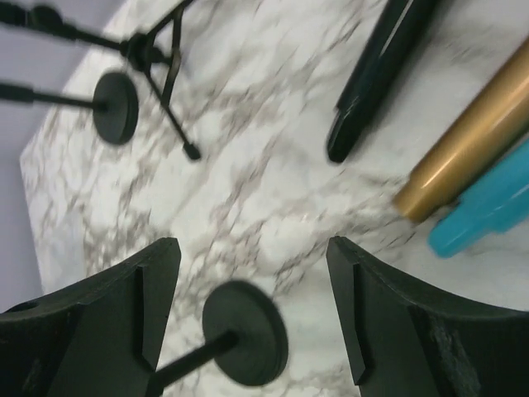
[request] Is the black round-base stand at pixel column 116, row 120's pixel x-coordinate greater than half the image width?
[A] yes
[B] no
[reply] [B]
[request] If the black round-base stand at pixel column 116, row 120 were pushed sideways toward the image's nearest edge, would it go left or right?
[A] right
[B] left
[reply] [B]
